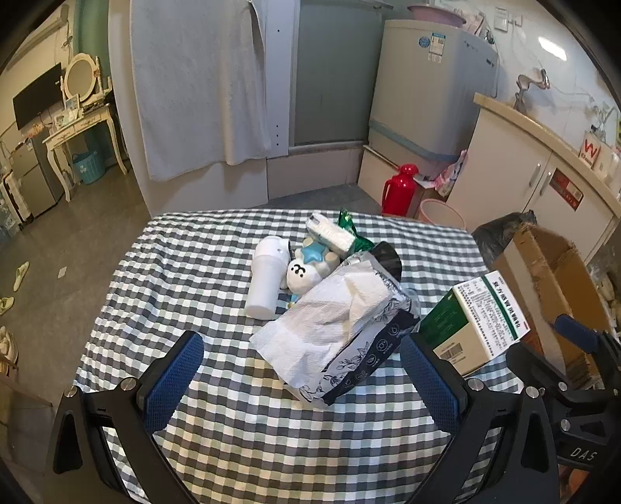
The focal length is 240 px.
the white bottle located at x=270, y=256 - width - 3.4 centimeters
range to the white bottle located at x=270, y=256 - 26.7 centimeters
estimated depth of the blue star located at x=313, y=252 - 25.7 centimeters
